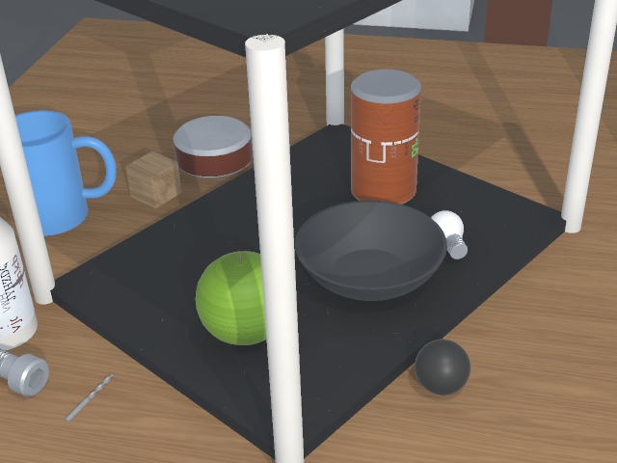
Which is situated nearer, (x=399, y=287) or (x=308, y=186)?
(x=399, y=287)

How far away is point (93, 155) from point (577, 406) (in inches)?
23.58

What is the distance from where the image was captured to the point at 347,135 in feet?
3.375

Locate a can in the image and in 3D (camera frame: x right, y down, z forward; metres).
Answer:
(385, 135), at (0.071, -0.089, 0.856)

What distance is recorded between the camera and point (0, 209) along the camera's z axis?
94.8 centimetres

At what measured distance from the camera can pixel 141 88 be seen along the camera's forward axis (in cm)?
116.9

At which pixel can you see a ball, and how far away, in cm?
[442,367], 68.9 cm

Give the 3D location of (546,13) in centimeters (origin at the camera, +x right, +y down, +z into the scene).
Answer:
(47.9, -44.0, 185.2)

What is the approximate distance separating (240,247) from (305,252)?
0.266 feet

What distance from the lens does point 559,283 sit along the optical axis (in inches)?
32.46

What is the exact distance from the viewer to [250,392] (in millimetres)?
706

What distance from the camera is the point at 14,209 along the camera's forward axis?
763 mm

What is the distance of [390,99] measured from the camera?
0.837 meters

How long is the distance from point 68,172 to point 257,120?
451mm

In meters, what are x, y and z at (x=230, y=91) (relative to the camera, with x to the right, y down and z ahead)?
(-0.098, -0.176, 1.155)

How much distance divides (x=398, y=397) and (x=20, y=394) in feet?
0.968

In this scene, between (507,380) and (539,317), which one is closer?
(507,380)

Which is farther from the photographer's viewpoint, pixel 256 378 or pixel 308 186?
pixel 308 186

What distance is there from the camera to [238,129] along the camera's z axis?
3.283ft

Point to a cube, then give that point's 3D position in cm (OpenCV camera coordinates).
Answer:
(153, 179), at (-15.6, -5.2, 92.4)
